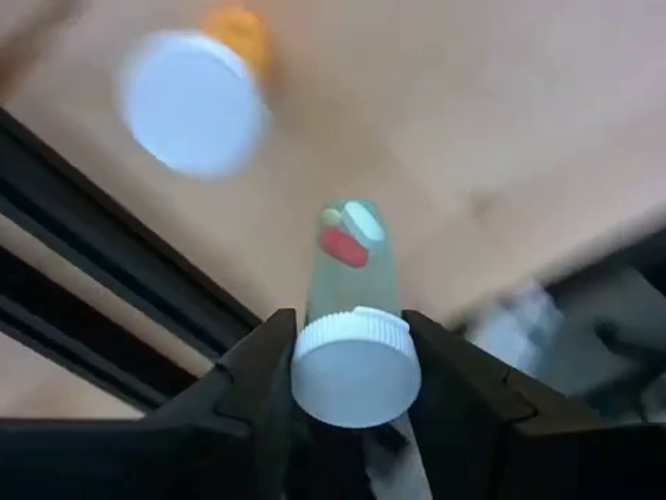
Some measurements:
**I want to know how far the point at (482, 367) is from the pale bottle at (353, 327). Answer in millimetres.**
25 millimeters.

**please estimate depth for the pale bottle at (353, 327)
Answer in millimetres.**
89 millimeters.

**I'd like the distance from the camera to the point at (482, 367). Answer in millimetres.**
75 millimeters.

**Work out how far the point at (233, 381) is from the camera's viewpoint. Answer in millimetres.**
68 millimeters.

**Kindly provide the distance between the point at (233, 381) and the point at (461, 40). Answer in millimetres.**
121 millimeters.

